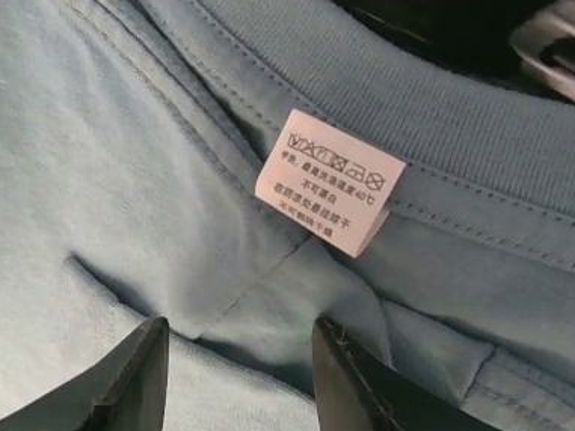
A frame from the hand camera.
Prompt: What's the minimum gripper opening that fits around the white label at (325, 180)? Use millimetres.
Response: 27mm

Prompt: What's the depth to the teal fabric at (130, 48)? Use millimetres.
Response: 135mm

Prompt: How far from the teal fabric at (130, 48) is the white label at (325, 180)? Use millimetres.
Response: 55mm

